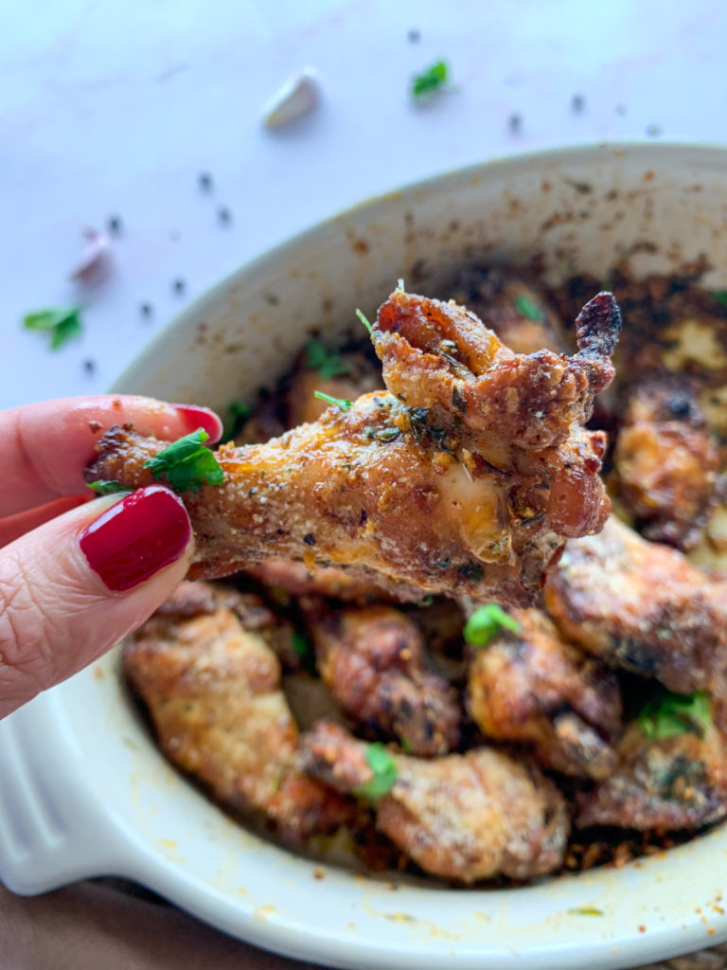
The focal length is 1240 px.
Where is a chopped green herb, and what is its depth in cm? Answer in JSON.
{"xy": [187, 463], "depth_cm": 21.4}
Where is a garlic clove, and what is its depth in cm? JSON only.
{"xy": [292, 99], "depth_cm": 36.7}
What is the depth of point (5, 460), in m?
0.261
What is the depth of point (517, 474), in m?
0.198
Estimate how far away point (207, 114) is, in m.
0.375
